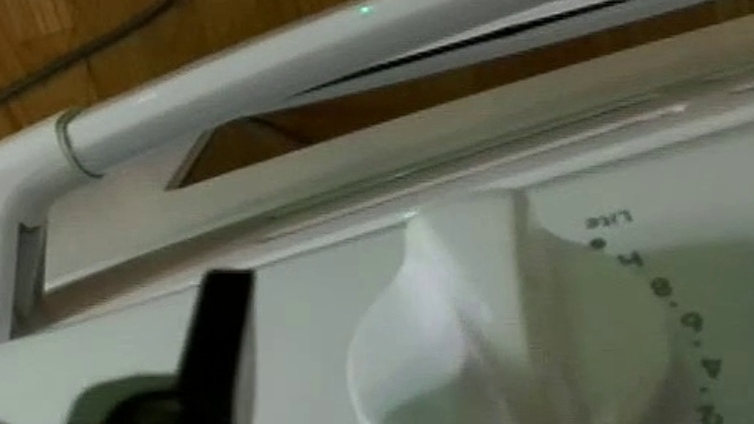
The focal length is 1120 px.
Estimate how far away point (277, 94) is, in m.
0.267
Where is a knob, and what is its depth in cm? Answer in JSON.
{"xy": [510, 347], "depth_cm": 15.6}
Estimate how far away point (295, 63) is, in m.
0.262
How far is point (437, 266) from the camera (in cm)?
17.1
